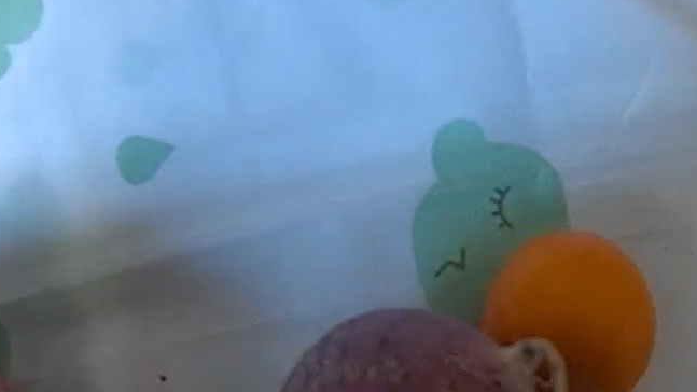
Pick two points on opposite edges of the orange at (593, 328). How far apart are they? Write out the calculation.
Physical size ≈ 3.6 cm
Endpoints: (513, 253), (643, 374)
Size in the image = √((643 − 513)² + (374 − 253)²) = 178 px
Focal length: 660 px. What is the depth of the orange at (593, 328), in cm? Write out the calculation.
Depth = focal length × physical size / size in the image = 660 × 3.6 / 178 = 13.3 cm
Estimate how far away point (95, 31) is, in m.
0.14
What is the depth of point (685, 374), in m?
0.15
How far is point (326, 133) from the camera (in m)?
0.16
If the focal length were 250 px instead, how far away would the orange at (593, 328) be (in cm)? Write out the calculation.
Depth = focal length × physical size / size in the image = 250 × 3.6 / 178 = 5.1 cm
